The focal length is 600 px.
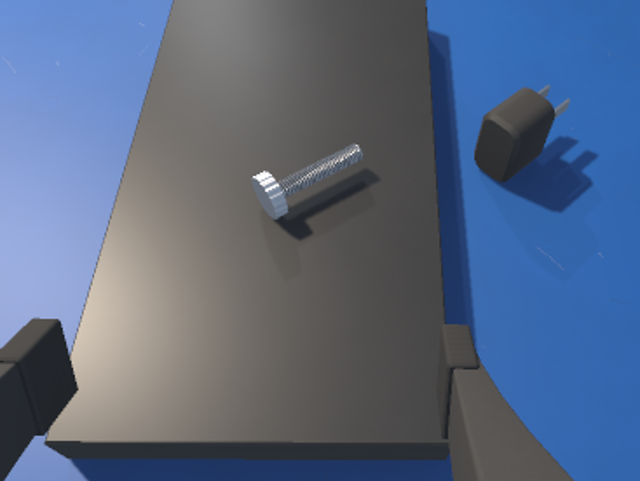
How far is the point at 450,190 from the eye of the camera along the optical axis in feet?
0.947

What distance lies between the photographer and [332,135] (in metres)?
0.282

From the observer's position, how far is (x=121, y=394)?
21.6 centimetres

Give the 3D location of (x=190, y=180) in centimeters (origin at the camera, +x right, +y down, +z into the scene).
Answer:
(-5.5, -2.6, 27.0)

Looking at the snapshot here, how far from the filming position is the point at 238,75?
306 millimetres

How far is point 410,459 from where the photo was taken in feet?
0.707

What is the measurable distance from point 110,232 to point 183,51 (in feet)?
0.367

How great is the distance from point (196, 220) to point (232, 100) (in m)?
0.071

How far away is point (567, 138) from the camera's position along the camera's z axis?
30.5cm

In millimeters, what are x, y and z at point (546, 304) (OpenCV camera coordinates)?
(100, 28, 251)

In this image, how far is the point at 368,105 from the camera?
11.52 inches

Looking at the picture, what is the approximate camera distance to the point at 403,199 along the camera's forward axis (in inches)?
10.21
